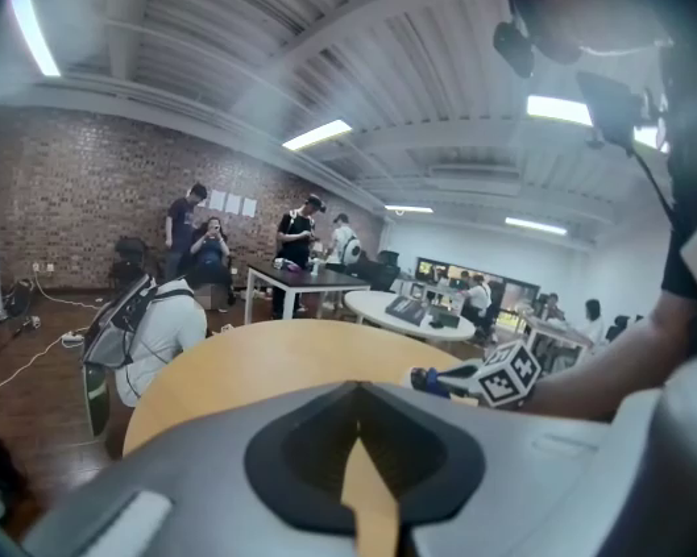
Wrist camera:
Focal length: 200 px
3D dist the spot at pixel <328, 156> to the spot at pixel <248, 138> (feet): 4.5
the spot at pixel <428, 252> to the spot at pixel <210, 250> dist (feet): 14.9
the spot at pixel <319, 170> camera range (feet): 12.2
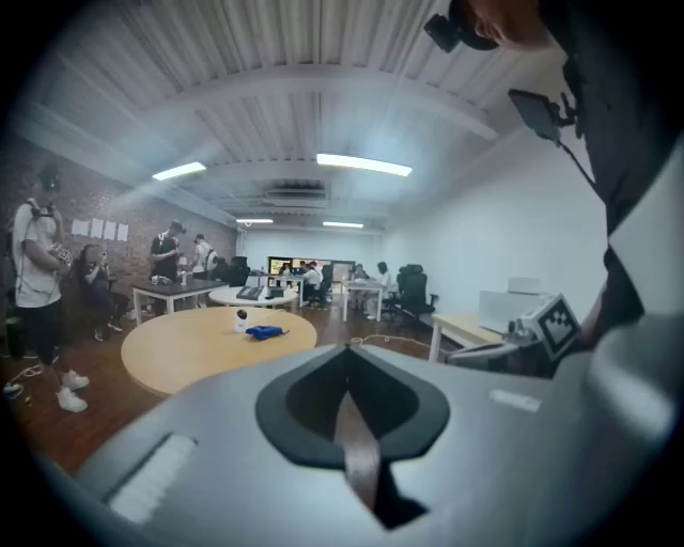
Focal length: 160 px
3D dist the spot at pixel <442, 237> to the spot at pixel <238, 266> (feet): 11.4
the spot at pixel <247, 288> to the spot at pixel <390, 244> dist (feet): 13.3
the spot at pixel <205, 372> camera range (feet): 1.2
